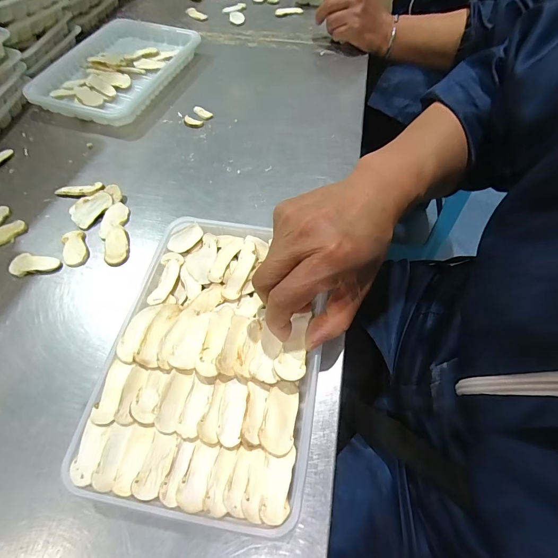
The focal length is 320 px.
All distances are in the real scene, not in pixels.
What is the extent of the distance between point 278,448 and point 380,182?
20.2 centimetres

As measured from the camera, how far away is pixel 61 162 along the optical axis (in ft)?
1.31

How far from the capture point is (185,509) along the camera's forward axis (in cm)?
19.4

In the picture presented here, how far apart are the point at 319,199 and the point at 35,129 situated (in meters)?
0.45

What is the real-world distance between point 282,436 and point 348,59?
0.57 metres

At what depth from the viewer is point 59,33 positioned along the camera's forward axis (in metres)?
0.52

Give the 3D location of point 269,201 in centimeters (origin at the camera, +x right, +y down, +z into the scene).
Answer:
(-1.1, -8.8, 35.9)

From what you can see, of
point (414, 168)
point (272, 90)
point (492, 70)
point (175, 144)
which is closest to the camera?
point (414, 168)

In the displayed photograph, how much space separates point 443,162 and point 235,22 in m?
0.55

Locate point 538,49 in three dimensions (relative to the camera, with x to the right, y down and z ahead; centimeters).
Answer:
(19.2, -17.1, 23.5)

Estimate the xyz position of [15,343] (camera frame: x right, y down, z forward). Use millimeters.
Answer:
(-236, 58, 282)

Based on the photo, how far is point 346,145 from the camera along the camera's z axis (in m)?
0.41

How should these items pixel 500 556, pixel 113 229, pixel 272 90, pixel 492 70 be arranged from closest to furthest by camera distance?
pixel 500 556, pixel 492 70, pixel 113 229, pixel 272 90

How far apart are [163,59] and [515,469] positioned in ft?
2.07

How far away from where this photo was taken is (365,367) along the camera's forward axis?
40.4 cm

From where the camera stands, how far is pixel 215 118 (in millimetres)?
434

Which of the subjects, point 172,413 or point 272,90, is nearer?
point 172,413

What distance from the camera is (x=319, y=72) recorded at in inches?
19.57

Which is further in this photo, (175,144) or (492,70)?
(175,144)

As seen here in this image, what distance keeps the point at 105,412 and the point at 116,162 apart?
30.7cm

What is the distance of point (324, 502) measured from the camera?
0.22m

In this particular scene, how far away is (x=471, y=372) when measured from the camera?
20.9cm
